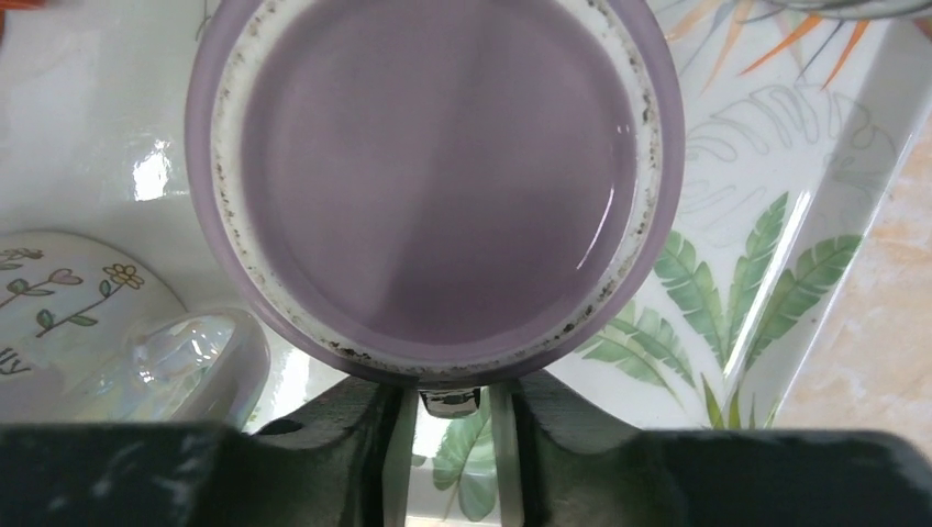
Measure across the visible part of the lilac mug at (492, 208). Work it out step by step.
Actual span ≈ 8.1 cm
Endpoints: (197, 208), (674, 208)
Span in the image = 674 - 197 = 477 px
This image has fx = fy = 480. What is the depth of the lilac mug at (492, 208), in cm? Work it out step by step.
Distance from the camera = focal length * actual span / span in the image = 480 * 8.1 / 477 = 8.2 cm
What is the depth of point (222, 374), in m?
0.12
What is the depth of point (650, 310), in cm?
18.2
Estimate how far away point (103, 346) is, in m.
0.13
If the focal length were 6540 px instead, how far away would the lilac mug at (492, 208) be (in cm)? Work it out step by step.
Distance from the camera = focal length * actual span / span in the image = 6540 * 8.1 / 477 = 111.1 cm
